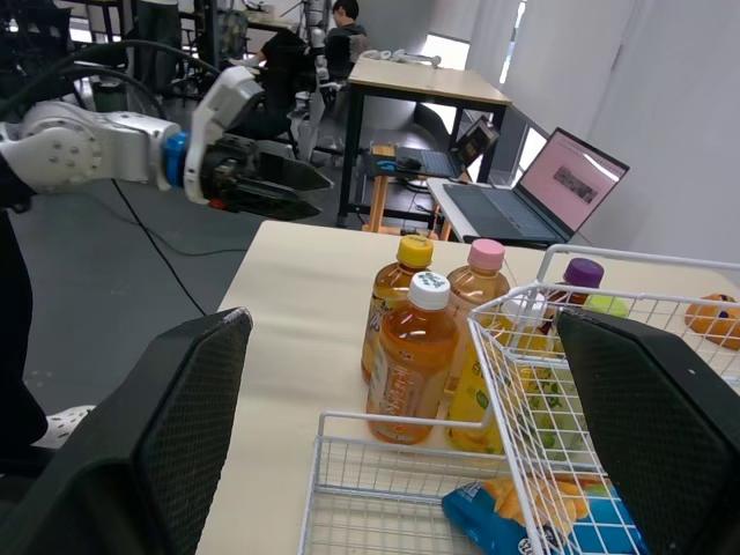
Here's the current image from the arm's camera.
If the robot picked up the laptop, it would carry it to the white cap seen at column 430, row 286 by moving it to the left in the frame.
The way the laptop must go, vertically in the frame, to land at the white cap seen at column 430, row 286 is down.
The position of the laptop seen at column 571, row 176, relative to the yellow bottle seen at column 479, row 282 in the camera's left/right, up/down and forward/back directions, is 39.1 cm to the right, 26.0 cm up and 66.7 cm forward.
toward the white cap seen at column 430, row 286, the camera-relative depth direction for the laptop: closer
